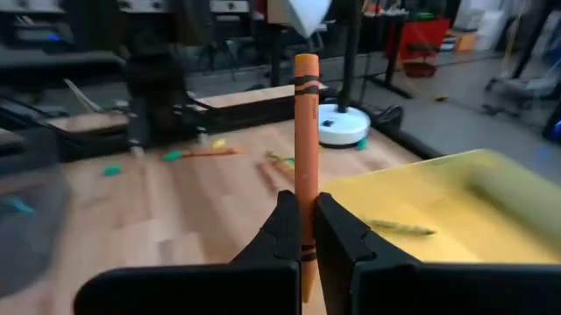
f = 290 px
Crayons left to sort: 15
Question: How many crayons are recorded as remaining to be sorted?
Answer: 15 crayons

Question: From where this photo was taken, how far away is the orange crayon @ (306,166) in centimetres? Tell me briefly.
Answer: Approximately 9.9 cm.

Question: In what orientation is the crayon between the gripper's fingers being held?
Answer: Upright

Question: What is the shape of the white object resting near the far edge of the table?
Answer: The white object is round, with a low, disc-like form.

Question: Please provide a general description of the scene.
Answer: A black gripper holds an orange crayon above a light wooden table. Several small green and orange items are scattered on the table, and a yellow container with a greenish stick-like item inside stands to the right. The background is a blurred, cluttered room with a grey floor and various pieces of equipment.

